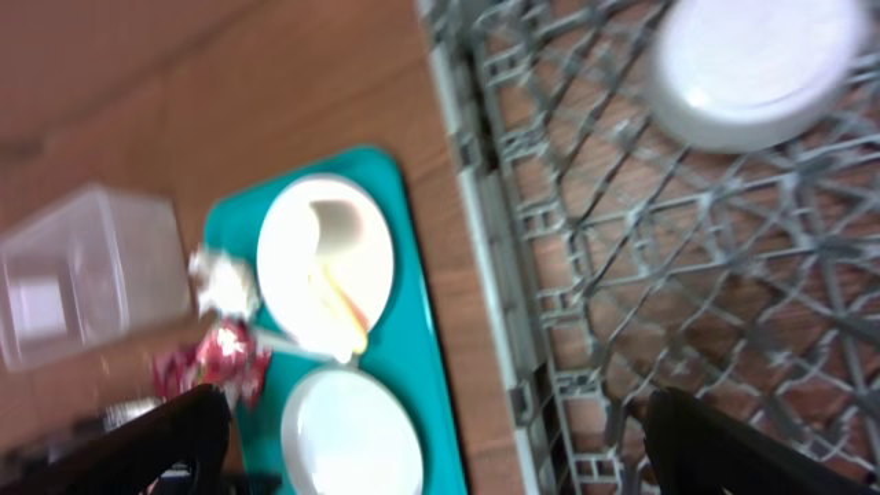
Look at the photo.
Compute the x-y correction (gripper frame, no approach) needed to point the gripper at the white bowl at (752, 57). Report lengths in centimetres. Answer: Shift 17.9cm right and 6.5cm up.
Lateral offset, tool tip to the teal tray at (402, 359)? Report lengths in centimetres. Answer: For the teal tray at (402, 359): 3.8cm left.
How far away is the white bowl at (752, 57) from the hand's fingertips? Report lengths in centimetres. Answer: About 27.8cm.
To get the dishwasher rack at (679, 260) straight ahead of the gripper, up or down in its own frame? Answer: It's down in the gripper's frame.
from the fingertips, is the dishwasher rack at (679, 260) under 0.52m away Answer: yes
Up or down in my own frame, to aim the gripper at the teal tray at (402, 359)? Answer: It's down in the gripper's frame.
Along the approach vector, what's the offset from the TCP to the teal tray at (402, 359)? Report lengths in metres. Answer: 0.304m or so.
